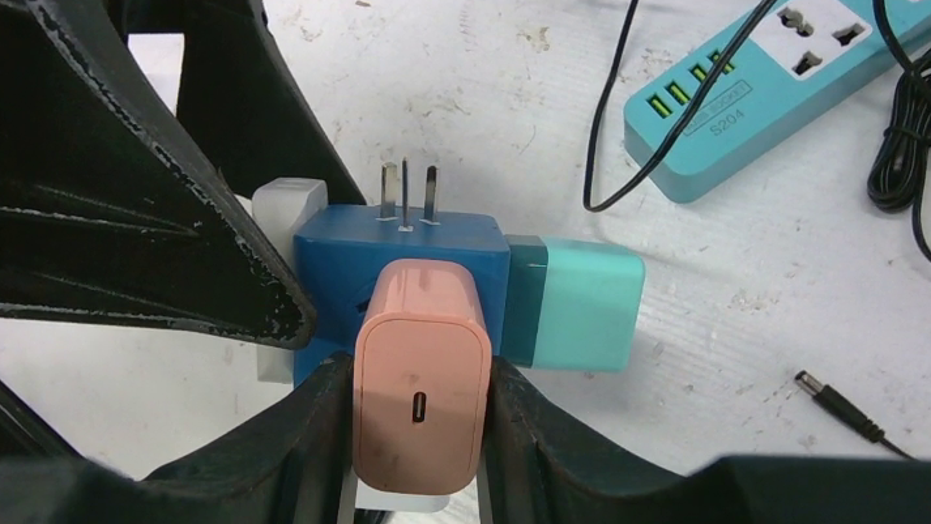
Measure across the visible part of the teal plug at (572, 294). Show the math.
Real size: about 4.1 cm
Edge pixels: (568, 369), (576, 241)
Apparent size = sqrt((576 - 568)^2 + (369 - 241)^2) = 128 px
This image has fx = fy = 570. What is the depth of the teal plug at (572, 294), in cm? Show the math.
Depth = focal length * real size / apparent size = 570 * 4.1 / 128 = 18.3 cm
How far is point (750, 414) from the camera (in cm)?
23.9
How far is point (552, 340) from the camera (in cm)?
18.1
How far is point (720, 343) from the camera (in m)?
0.25
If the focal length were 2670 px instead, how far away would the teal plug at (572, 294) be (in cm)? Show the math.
Depth = focal length * real size / apparent size = 2670 * 4.1 / 128 = 85.5 cm
